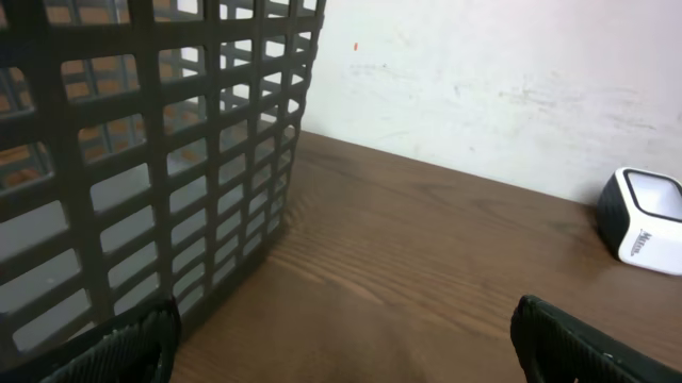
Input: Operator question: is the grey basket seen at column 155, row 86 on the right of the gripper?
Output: No.
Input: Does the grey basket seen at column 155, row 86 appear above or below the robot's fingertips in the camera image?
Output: Above.
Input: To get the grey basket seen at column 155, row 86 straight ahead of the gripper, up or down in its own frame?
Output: Up.
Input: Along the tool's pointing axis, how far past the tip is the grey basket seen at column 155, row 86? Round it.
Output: 0.07 m.
